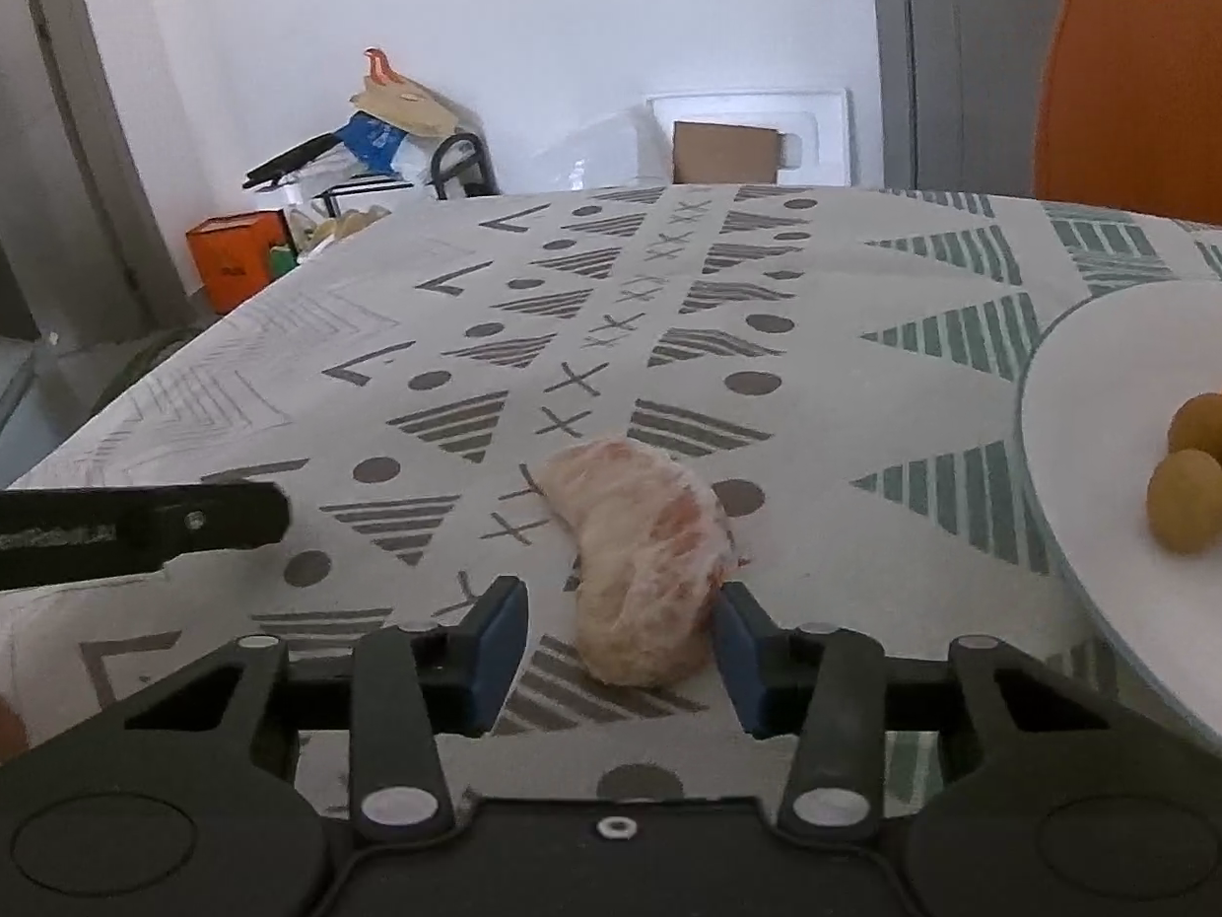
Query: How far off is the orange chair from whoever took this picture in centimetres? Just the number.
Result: 44.5
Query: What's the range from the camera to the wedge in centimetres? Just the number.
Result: 17.1
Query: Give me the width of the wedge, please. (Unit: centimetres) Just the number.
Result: 4.0
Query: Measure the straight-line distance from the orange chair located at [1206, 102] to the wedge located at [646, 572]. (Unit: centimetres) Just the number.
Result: 65.8
